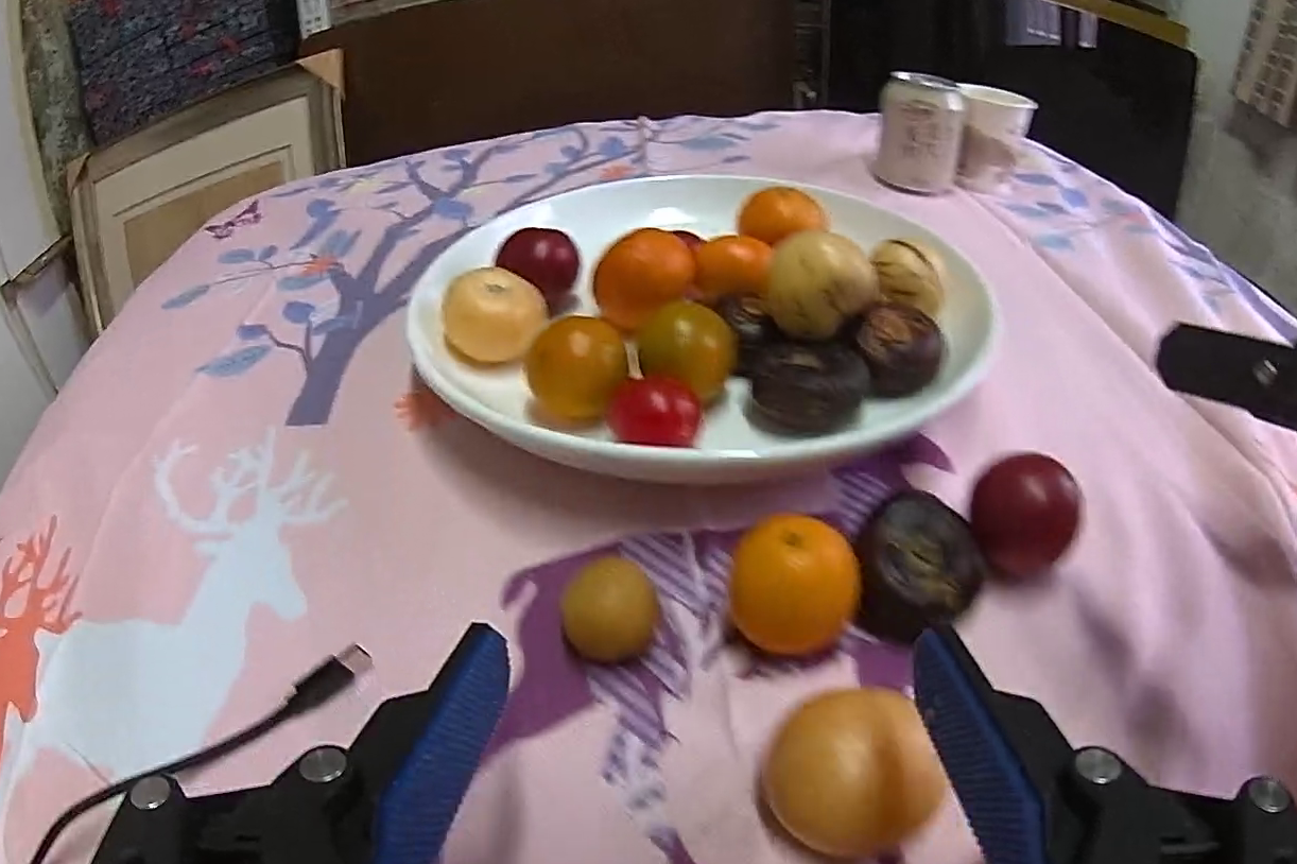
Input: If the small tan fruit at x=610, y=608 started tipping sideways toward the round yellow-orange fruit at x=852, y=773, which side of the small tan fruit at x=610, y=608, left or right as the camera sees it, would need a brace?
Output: right
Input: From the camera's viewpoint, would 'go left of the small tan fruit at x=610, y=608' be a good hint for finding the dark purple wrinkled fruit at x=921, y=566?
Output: no
